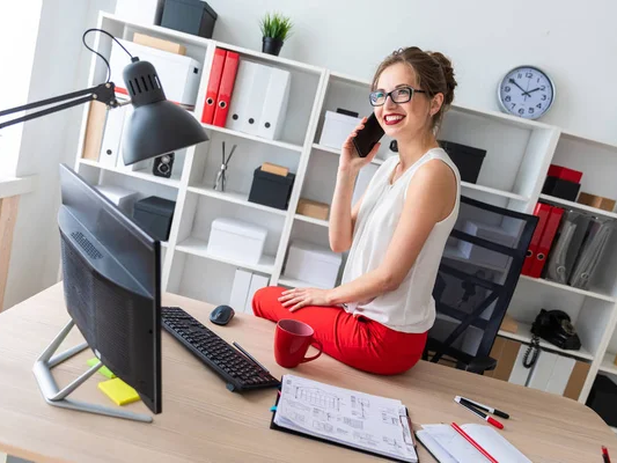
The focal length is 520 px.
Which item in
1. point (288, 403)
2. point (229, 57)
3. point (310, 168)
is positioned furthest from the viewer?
point (310, 168)

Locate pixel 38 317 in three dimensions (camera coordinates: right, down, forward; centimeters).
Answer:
(-62, 20, 121)

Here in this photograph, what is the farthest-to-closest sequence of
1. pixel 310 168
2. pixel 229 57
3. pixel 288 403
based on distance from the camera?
pixel 310 168 → pixel 229 57 → pixel 288 403

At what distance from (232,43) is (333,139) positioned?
803 mm

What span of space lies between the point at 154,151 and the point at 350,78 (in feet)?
5.75

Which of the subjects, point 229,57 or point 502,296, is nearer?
point 502,296

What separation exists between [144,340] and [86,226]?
0.29m

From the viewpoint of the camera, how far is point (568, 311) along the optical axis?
300 centimetres

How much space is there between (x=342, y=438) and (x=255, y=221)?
6.95 ft

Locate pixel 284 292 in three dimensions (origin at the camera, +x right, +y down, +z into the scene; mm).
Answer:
(-77, 192, 1656)

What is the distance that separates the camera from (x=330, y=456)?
3.14ft

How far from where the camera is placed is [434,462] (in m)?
1.02

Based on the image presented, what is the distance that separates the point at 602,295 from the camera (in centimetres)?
266

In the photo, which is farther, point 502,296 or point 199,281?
point 199,281

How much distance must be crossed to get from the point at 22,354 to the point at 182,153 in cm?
202

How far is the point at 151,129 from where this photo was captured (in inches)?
37.8

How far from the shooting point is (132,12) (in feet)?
8.44

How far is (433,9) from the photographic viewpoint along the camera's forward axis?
276 centimetres

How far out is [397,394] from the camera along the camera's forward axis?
1.27 m

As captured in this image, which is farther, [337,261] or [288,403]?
[337,261]

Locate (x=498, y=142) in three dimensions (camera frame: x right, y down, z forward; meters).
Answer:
(1.03, -0.48, 2.87)

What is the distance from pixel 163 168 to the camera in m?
2.77

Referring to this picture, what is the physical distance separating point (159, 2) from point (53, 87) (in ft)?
2.32
